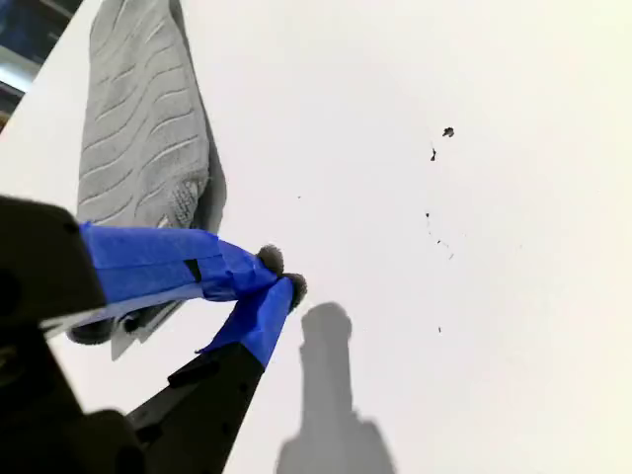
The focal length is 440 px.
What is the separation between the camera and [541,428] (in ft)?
0.355

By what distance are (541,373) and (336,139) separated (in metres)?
0.112

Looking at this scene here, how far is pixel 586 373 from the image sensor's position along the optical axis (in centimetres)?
10.5

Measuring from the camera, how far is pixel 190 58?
0.288 m

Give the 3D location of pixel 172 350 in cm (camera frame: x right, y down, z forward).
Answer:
(-6.9, 5.4, 21.1)

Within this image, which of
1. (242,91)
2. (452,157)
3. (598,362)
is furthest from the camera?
(242,91)

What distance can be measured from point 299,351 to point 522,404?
0.253ft

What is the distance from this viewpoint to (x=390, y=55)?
0.571 feet

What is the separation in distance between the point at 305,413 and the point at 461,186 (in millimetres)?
92

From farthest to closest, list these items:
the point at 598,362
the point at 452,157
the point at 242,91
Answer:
the point at 242,91 > the point at 452,157 > the point at 598,362

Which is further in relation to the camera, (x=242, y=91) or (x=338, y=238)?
(x=242, y=91)

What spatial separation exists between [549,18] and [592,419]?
0.367ft

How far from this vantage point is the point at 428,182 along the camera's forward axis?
147mm

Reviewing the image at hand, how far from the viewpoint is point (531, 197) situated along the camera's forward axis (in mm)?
124

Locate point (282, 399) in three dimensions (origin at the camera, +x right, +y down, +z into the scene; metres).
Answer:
(-0.013, 0.059, 0.162)

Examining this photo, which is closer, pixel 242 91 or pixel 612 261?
pixel 612 261

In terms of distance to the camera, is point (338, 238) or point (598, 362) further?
point (338, 238)

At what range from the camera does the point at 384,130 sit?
165 millimetres

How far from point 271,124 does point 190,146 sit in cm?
5.0

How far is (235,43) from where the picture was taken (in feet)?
0.831

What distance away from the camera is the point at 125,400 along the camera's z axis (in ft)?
0.741

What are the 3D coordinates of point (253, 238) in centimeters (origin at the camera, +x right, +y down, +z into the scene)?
(-2.9, 0.1, 19.6)

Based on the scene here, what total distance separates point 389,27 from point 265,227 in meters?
0.096
